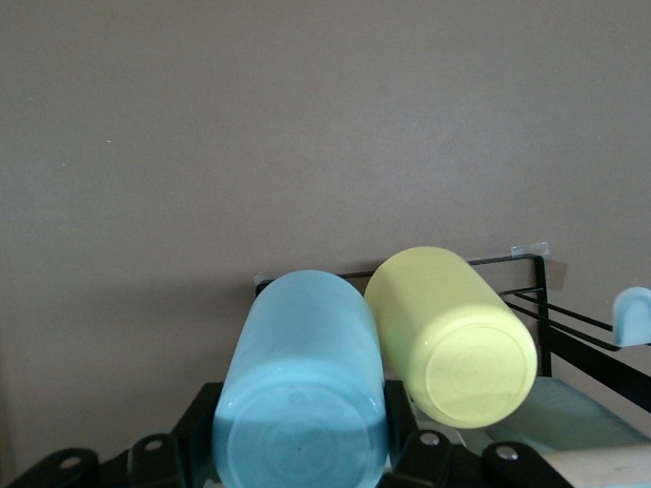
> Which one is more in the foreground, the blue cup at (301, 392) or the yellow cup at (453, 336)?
the blue cup
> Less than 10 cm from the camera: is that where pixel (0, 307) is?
no
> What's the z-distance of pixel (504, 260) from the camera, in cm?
roughly 33.3 cm
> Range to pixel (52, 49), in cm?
roughly 31.9 cm
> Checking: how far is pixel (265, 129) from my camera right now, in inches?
roughly 12.8 in
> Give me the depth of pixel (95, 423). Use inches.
roughly 13.4 in
